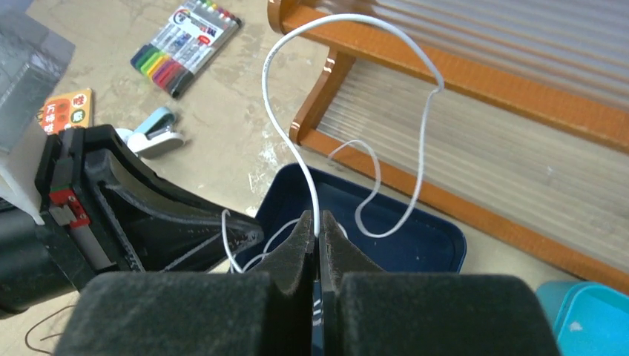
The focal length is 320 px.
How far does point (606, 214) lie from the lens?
11.88 inches

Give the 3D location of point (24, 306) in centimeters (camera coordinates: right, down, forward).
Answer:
(-14.5, 6.1, 15.6)

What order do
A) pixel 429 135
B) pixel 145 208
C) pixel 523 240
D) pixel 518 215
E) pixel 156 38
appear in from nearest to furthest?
pixel 145 208
pixel 523 240
pixel 518 215
pixel 429 135
pixel 156 38

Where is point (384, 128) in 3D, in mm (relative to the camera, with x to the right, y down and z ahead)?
(73, -62, 365)

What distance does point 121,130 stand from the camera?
42.9 centimetres

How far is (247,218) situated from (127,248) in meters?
0.080

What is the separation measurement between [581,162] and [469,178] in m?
0.107

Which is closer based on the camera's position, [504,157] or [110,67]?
[504,157]

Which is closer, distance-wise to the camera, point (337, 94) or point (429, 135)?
point (429, 135)

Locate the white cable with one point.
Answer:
[290, 144]

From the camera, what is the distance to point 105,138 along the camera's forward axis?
0.164 meters

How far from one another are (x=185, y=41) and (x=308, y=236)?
439mm

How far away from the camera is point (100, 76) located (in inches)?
18.49

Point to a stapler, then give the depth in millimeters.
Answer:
(152, 133), 397 millimeters

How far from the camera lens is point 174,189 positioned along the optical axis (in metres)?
0.200

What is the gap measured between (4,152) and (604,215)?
42.9cm

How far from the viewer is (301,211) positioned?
1.165 feet

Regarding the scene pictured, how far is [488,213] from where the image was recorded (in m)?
0.301

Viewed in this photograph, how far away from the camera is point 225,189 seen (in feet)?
1.256
